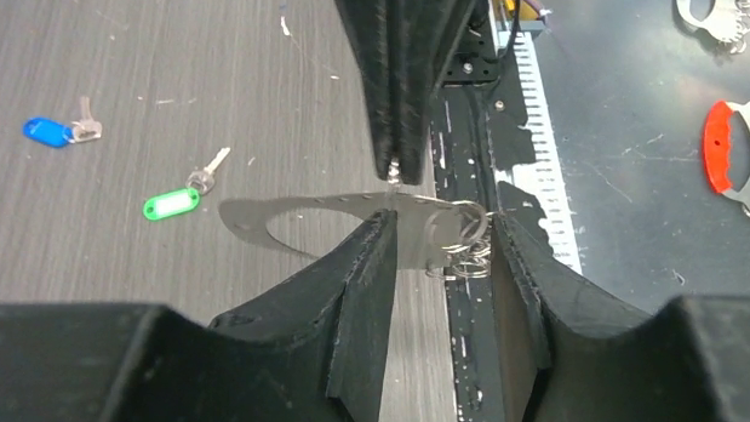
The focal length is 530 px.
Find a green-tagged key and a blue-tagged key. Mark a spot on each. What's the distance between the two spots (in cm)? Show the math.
Green-tagged key: pixel (179, 201), depth ≈ 47.6 cm
Blue-tagged key: pixel (40, 129), depth ≈ 49.2 cm
Gap across the image ≈ 15.7 cm
Depth gap = 49.2 - 47.6 = 1.6 cm
Straight-line distance = √(gap across the image² + depth gap²) = √(15.7² + 1.6²) = 15.8 cm
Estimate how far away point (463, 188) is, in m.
0.515
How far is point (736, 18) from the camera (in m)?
0.651
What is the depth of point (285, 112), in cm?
53.4
